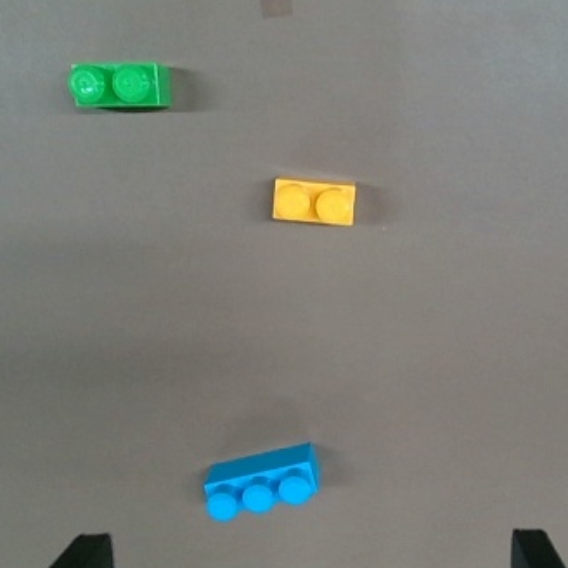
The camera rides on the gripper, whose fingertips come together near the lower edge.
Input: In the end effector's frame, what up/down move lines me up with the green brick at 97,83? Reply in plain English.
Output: Shift 18.2cm up.
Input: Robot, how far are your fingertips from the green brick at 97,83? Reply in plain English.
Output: 42.0cm from the fingertips.
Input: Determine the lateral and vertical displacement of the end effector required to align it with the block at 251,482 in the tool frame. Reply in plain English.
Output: Shift 8.2cm to the left and 13.8cm down.
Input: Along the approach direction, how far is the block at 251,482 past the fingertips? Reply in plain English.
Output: 39.9cm.
